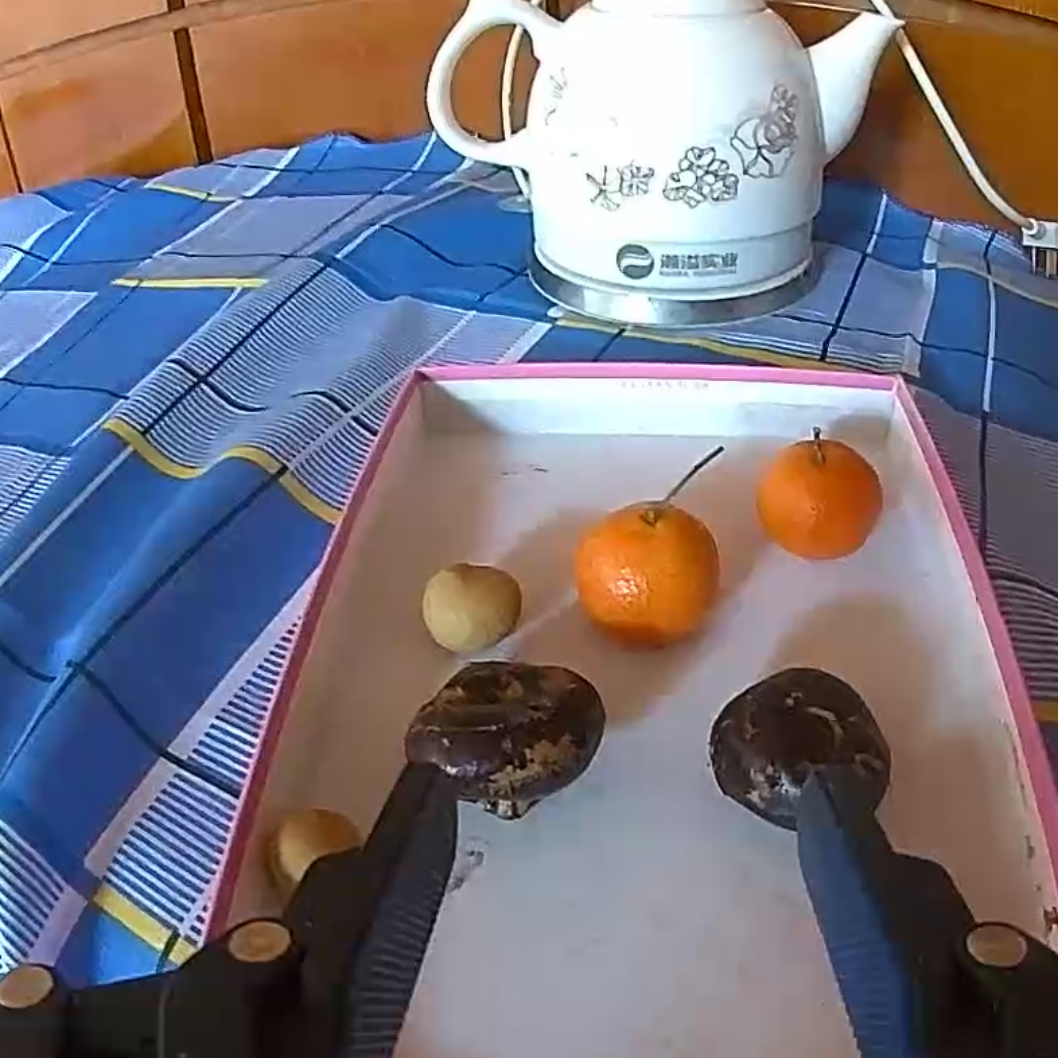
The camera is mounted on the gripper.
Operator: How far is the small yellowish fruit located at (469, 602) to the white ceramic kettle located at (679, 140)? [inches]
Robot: 8.9 inches
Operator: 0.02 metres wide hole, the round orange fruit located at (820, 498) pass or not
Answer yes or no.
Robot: no
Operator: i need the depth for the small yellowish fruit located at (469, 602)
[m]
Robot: 0.228 metres
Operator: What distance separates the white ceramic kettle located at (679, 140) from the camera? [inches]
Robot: 12.7 inches
